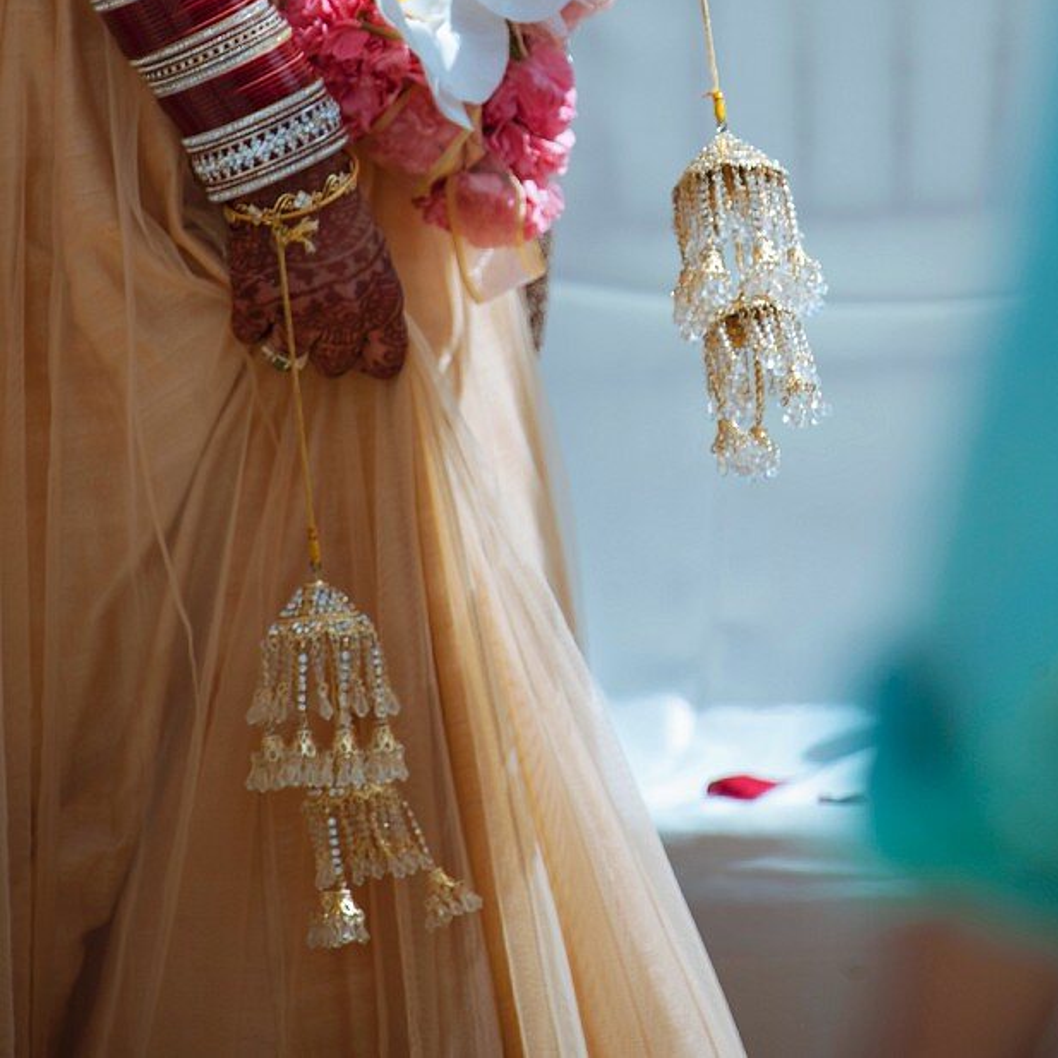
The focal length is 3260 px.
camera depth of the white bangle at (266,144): 4.6 feet
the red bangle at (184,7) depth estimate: 4.5 feet
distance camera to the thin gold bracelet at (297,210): 4.6 feet
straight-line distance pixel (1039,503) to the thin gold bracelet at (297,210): 1.2 feet
